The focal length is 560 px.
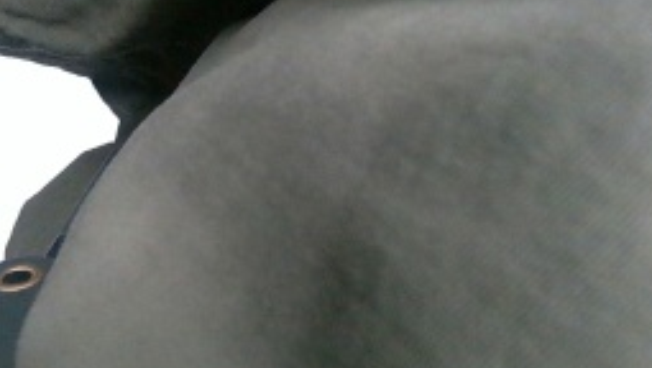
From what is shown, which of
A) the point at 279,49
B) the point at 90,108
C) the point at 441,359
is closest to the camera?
the point at 441,359

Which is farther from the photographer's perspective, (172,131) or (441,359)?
(172,131)

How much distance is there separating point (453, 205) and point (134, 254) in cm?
4.2

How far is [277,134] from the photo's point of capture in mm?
73

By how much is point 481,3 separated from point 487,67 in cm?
1.1

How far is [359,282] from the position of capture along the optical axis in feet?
0.21

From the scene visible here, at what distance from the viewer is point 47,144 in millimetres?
314

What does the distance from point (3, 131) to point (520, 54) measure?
325 mm

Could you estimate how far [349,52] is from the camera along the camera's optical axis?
0.243 ft

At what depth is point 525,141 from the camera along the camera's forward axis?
65 mm

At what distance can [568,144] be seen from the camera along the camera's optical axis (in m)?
0.06

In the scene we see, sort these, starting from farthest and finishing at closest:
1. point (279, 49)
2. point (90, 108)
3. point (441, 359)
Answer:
1. point (90, 108)
2. point (279, 49)
3. point (441, 359)

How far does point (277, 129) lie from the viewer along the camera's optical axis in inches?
2.90

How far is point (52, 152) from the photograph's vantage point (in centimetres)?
31.2

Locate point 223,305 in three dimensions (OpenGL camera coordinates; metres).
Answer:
(-0.013, -0.015, -0.069)

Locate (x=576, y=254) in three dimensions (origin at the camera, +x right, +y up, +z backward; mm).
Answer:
(25, -7, -61)

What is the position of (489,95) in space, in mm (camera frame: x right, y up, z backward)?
(19, 10, -67)

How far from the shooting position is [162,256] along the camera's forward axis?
0.07 metres

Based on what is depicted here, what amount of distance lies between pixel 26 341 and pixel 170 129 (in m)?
0.04

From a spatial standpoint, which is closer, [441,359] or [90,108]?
[441,359]
